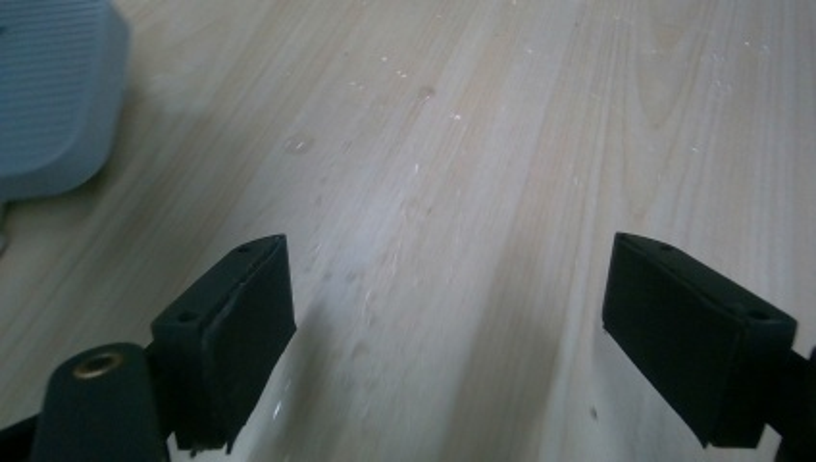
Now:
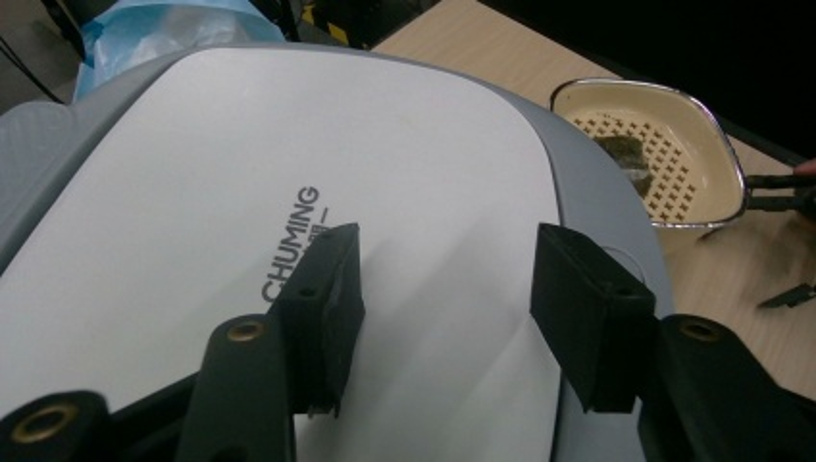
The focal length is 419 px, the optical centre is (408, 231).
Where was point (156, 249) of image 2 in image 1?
out of view
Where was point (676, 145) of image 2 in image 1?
out of view
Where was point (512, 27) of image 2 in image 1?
out of view
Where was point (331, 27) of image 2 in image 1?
out of view
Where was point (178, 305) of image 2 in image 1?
out of view
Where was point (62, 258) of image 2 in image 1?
out of view
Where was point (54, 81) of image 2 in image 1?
out of view
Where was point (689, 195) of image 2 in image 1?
out of view
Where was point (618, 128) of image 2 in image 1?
out of view
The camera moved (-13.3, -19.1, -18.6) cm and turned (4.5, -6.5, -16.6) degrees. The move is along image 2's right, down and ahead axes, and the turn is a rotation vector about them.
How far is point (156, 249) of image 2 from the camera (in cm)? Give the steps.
Same point in image 1: out of view, so can't triangulate
Depth by eye ≈ 9.9 cm
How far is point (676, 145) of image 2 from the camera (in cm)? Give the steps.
Same point in image 1: out of view, so can't triangulate
Depth by eye ≈ 35.1 cm
